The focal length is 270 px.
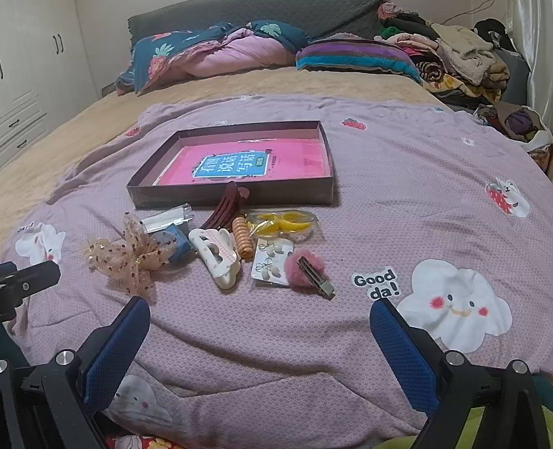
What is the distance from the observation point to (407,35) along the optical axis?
49.85 inches

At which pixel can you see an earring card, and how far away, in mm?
(272,264), 282 mm

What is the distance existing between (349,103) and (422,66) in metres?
1.092

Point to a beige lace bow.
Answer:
(130, 258)

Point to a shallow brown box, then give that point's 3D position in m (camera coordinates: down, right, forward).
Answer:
[292,193], at (-0.041, 0.021, 0.353)

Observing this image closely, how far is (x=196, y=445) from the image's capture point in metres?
0.221

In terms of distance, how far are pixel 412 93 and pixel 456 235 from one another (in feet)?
2.615

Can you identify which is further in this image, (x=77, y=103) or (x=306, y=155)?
(x=77, y=103)

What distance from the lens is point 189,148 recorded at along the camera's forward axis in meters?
0.541

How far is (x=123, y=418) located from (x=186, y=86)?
4.429ft

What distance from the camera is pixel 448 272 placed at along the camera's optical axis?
0.251 m

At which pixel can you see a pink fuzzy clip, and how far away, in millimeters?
(309, 267), 251 millimeters

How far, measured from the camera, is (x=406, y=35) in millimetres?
1270

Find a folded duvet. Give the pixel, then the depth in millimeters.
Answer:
(219, 53), 1209 millimeters

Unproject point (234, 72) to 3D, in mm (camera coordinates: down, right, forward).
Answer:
(-819, -217, 1277)

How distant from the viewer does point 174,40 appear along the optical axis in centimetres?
116.7

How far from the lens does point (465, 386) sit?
0.053 metres

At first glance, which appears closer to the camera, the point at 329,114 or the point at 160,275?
the point at 160,275

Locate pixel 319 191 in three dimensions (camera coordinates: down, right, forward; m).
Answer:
(-0.043, 0.056, 0.349)

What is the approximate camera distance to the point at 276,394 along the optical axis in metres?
0.204

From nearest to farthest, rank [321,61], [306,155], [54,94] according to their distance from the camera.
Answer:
1. [306,155]
2. [321,61]
3. [54,94]

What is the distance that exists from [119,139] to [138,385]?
0.583m
